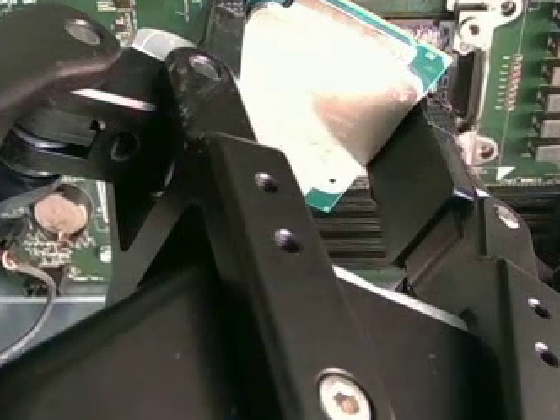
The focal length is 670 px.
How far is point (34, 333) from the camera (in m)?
0.253
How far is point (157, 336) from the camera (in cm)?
6.9
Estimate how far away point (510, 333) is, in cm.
8.7
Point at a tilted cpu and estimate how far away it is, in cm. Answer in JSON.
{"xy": [328, 93], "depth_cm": 14.5}
